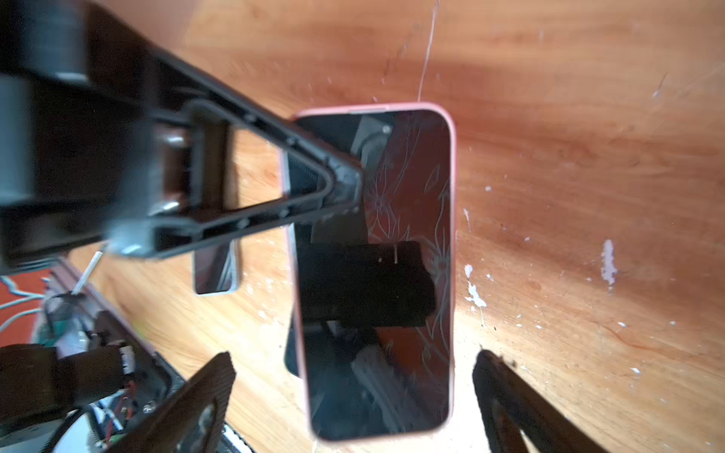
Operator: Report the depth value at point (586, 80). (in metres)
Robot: 0.196 m
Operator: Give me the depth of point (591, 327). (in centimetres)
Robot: 17.9 cm
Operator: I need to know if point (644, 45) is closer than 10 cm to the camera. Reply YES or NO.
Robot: NO
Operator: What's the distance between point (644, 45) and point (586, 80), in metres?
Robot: 0.038 m
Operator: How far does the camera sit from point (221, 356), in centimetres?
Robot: 8.8 cm
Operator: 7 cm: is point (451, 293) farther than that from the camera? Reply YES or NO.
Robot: YES
